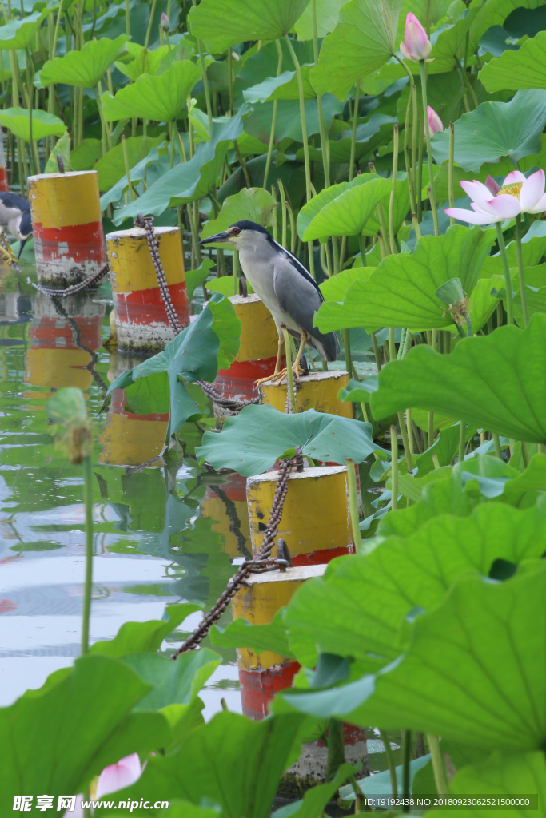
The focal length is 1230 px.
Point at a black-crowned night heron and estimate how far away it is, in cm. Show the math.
Position in the image: (280, 288)
Opposite edges: (237, 222), (326, 359)
Apparent size = √((326 − 237)² + (359 − 222)²) = 163 px
True size ≈ 44.5 cm
Depth = focal length × true size ÷ apparent size = 1230 × 44.5 ÷ 163 = 335.8 cm
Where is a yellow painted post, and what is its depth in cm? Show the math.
Position in the image: (144, 287)
Opposite edges: (144, 231), (149, 353)
Apparent size = √((149 − 144)² + (353 − 231)²) = 122 px
True size ≈ 38.7 cm
Depth = focal length × true size ÷ apparent size = 1230 × 38.7 ÷ 122 = 390.2 cm
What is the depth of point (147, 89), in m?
4.031
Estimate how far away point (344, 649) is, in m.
1.523
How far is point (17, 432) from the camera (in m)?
3.173
